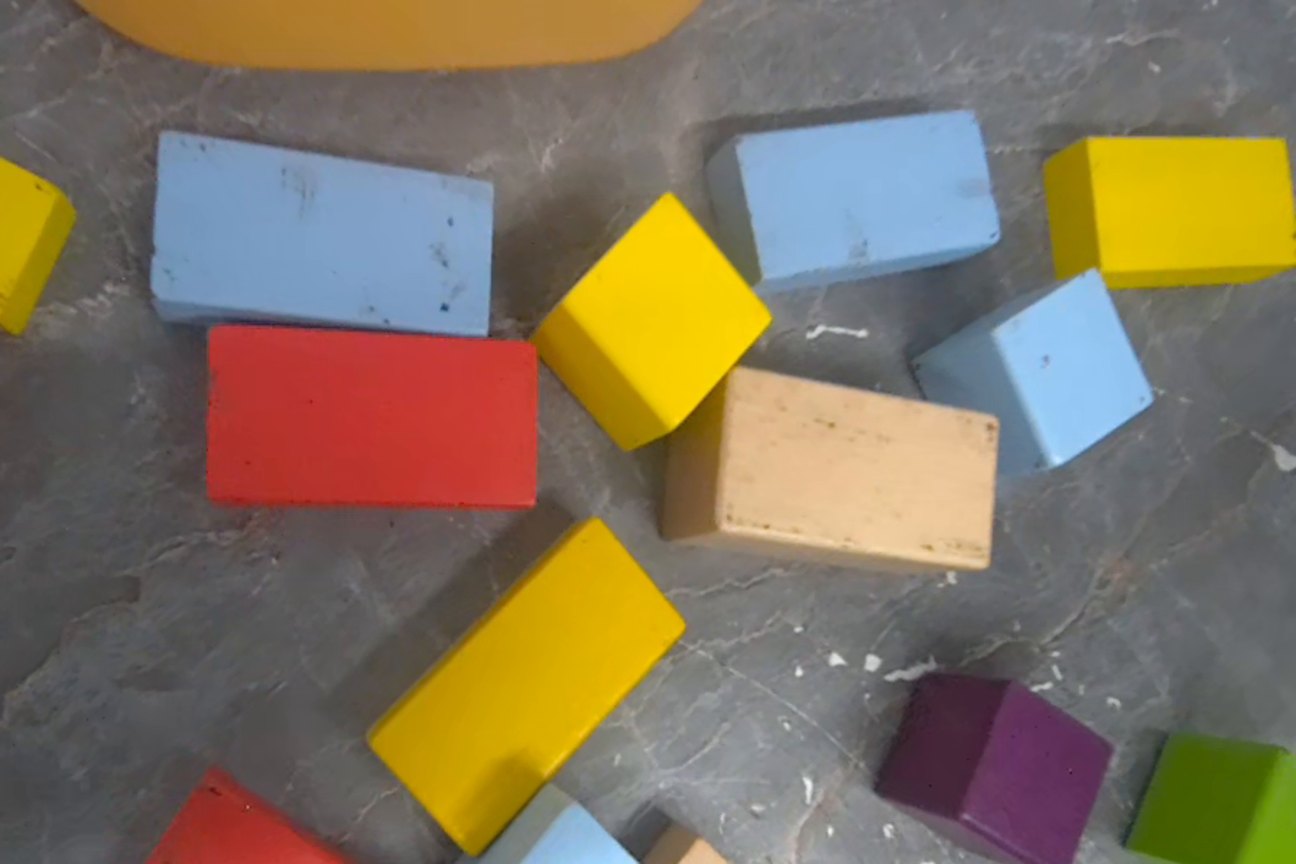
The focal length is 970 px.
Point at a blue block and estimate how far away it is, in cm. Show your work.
Position in the image: (1042, 366)
Edges: (1000, 310), (1073, 457)
Size in pixels = sqrt((1073 - 1000)^2 + (457 - 310)^2) = 164 px
Actual size: about 3.2 cm
Distance = focal length * actual size / size in pixels = 970 * 3.2 / 164 = 18.9 cm
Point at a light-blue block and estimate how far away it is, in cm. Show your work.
Position in the image: (309, 239)
Edges: (153, 227), (489, 242)
Size in pixels = sqrt((489 - 153)^2 + (242 - 227)^2) = 336 px
Actual size: about 5.9 cm
Distance = focal length * actual size / size in pixels = 970 * 5.9 / 336 = 17.0 cm
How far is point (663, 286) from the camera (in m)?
0.177
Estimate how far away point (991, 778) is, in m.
0.191
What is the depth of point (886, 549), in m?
0.187
